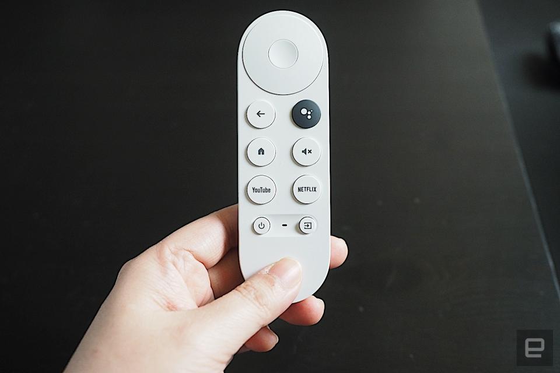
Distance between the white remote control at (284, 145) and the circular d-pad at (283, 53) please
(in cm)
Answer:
3.9 cm
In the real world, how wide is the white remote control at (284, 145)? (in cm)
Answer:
3.8 cm
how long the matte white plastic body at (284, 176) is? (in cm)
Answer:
Roughly 12.0 cm.
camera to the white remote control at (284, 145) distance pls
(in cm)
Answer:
That's 36.8 cm.
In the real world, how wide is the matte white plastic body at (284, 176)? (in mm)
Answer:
I'd say 37 mm.
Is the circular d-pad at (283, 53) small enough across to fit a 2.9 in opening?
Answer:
yes
